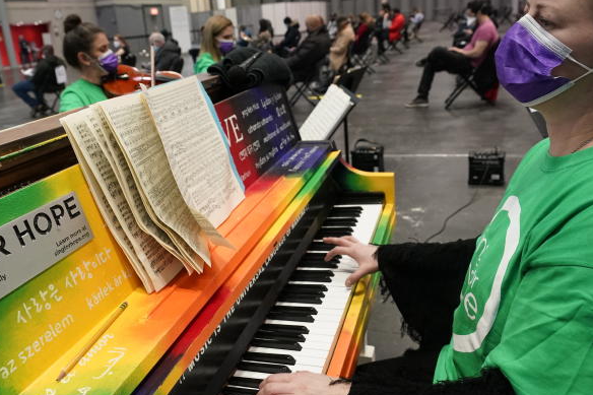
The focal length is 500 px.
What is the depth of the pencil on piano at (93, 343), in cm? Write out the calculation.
Edge pixels: (127, 302), (56, 381)
True span ≈ 23.4 cm
Apparent span = √((127 - 56)² + (381 - 302)²) = 106 px
Depth = focal length × true span / apparent span = 500 × 23.4 / 106 = 110.4 cm
